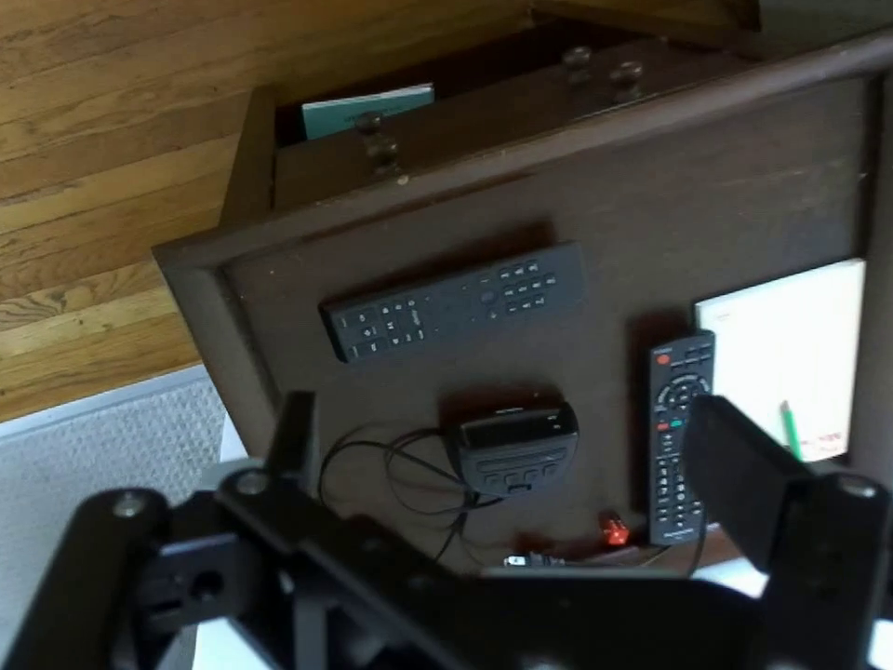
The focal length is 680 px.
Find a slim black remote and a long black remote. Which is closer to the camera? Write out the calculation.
Slim black remote: pixel (459, 302), depth ≈ 46.3 cm
Long black remote: pixel (667, 448), depth ≈ 54.8 cm
Comparison: 46.3 < 54.8
Closer to the camera: slim black remote
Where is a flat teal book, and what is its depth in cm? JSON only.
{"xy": [339, 113], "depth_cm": 83.4}
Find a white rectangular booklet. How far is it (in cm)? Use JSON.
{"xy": [784, 336], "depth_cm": 52.8}
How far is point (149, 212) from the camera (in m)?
1.110
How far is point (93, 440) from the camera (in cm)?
129.3
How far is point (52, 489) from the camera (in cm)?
133.7
